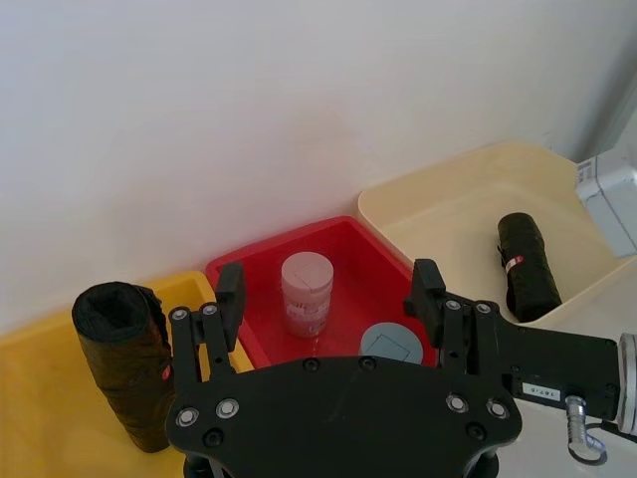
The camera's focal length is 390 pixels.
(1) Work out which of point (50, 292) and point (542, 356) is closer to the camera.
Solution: point (542, 356)
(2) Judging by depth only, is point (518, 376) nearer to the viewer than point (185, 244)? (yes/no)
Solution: yes
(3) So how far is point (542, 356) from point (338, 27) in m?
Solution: 0.308 m
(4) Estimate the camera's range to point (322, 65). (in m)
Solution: 0.363 m
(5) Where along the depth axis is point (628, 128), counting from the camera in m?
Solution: 0.754 m
